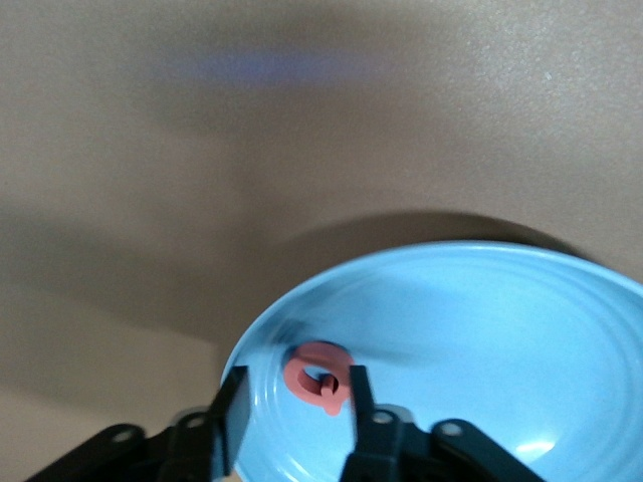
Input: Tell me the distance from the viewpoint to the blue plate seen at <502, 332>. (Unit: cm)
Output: About 15.6 centimeters.
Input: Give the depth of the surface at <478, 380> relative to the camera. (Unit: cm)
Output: About 16.8 centimeters.
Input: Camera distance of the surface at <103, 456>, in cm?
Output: About 9.8 centimeters.
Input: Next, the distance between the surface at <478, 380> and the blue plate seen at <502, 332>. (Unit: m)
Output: About 0.027 meters.
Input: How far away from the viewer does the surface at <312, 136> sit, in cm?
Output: About 13.7 centimeters.
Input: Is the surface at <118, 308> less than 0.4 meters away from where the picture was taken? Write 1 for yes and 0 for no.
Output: 1
